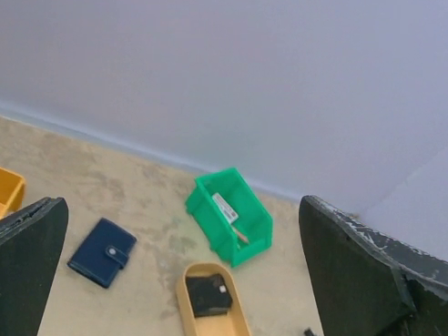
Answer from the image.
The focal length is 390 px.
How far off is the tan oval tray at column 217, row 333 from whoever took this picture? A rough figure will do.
66 cm
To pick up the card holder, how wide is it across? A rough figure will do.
8 cm
